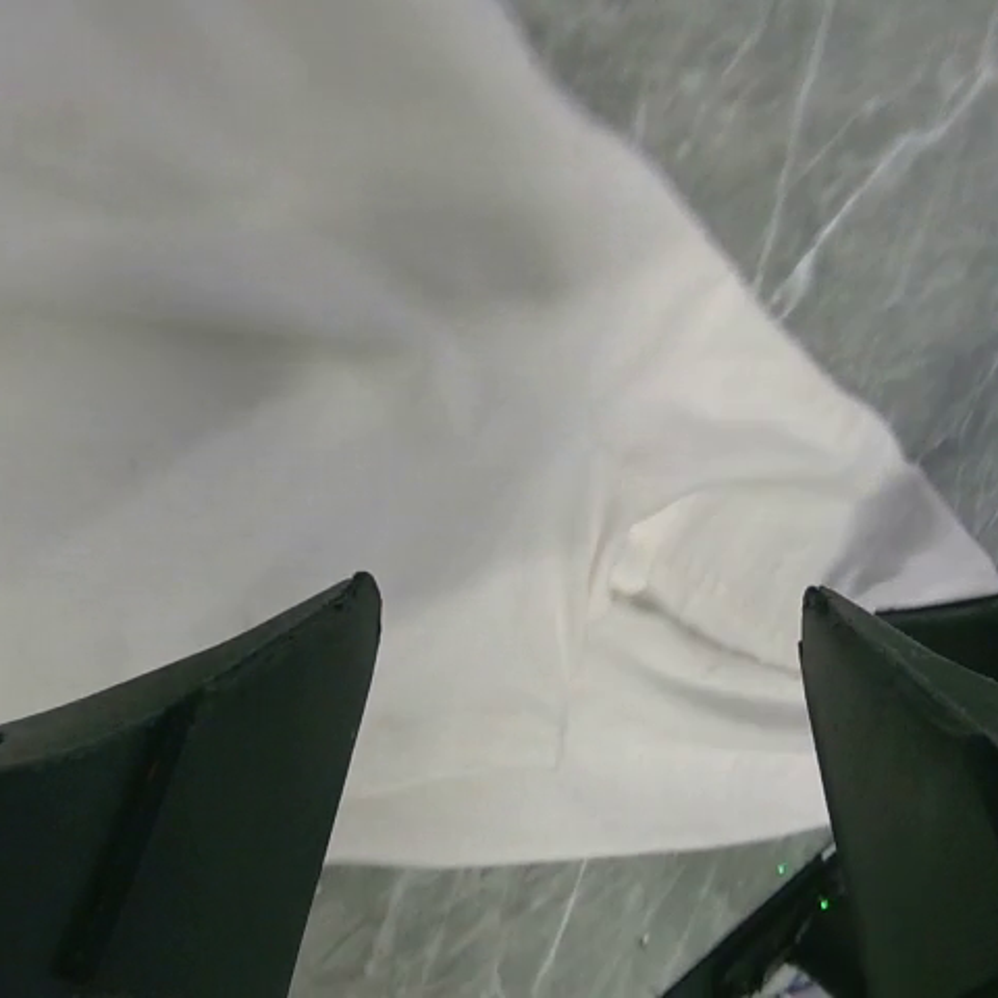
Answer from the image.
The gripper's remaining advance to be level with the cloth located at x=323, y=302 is 8.0 centimetres.
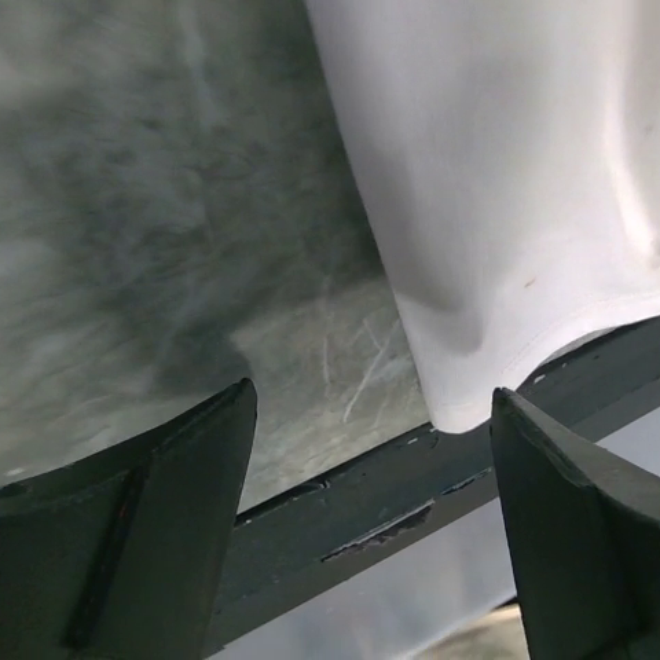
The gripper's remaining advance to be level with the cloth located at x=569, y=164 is 4.8 centimetres.
